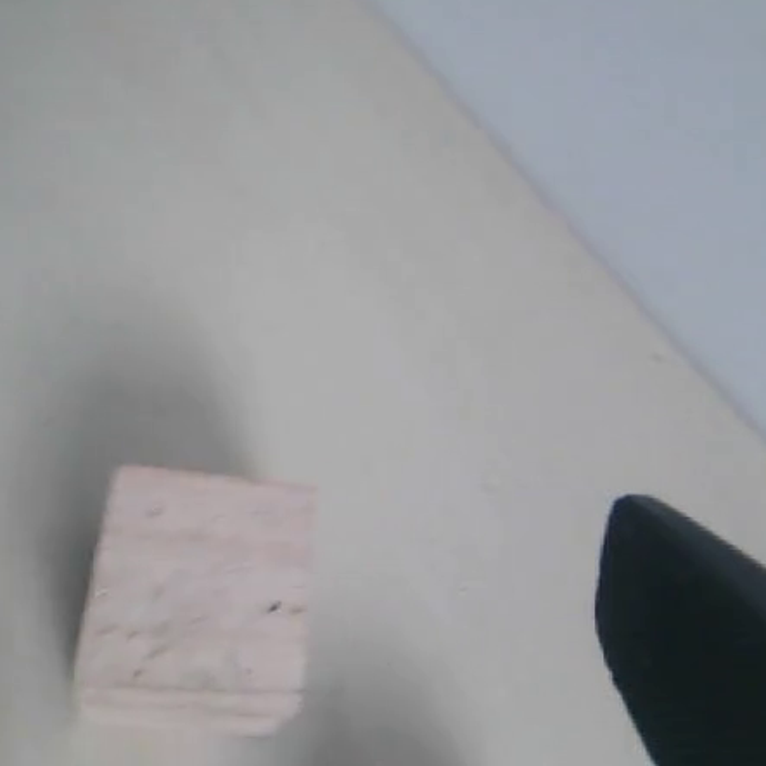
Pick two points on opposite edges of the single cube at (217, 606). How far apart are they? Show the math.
Real span ≈ 5.9 cm
Opposite edges: (89, 592), (307, 616)
Span in the image = √((307 - 89)² + (616 - 592)²) = 219 px
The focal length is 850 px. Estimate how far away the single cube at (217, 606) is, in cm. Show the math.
Distance = focal length · real span / span in the image = 850 · 5.9 / 219 = 22.9 cm
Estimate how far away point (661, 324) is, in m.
0.396
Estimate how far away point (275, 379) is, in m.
0.345
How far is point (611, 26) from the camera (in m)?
0.367
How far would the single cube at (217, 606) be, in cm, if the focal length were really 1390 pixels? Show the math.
Distance = focal length · real span / span in the image = 1390 · 5.9 / 219 = 37.4 cm
